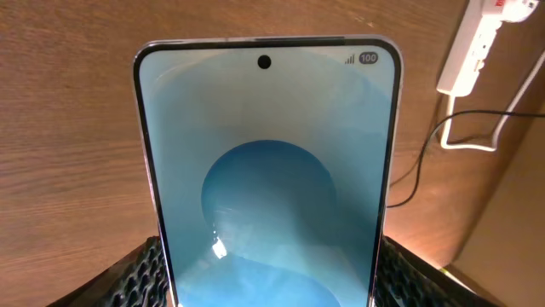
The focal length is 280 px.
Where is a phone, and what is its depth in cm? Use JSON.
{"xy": [267, 111], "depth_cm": 7.6}
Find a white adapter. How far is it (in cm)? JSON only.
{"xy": [487, 12], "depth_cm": 34.4}
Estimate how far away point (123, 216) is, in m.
0.25
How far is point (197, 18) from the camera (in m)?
0.21
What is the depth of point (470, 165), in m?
0.59
